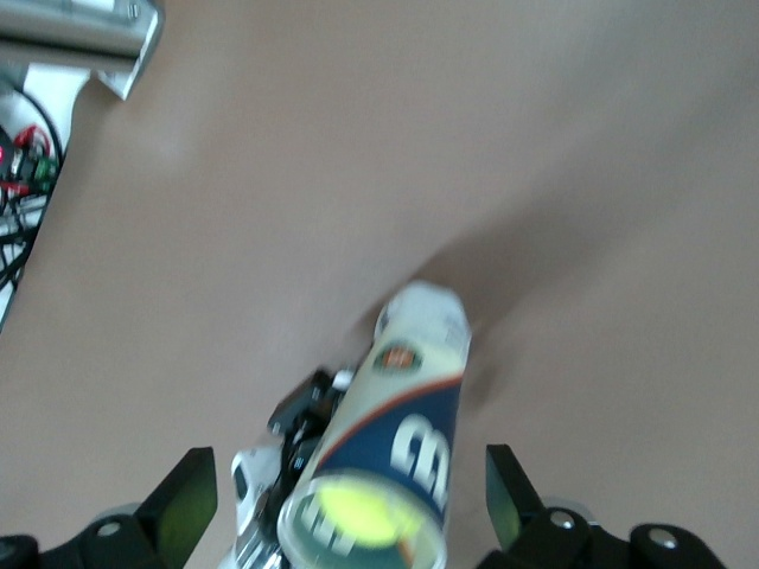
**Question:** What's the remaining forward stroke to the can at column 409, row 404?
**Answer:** around 8.8 cm

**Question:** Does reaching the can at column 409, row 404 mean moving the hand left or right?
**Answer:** right

